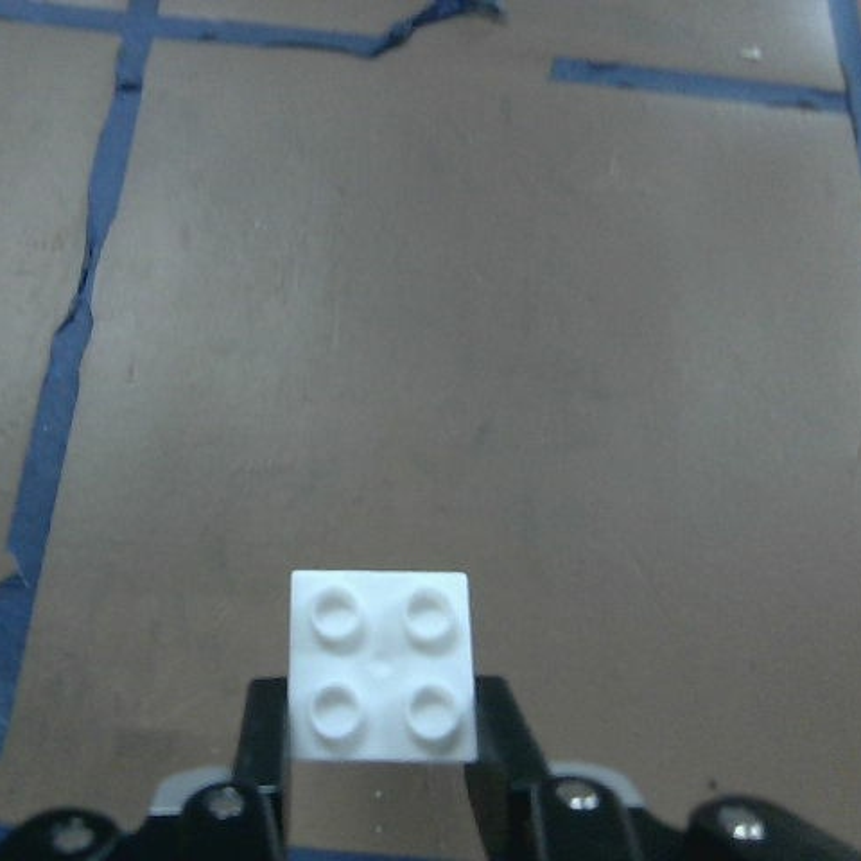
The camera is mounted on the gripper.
Can you tell how far the block is from the camera?
about 14 centimetres
Check whether the width of the block is under 7.2 centimetres. Reply YES or NO.
YES
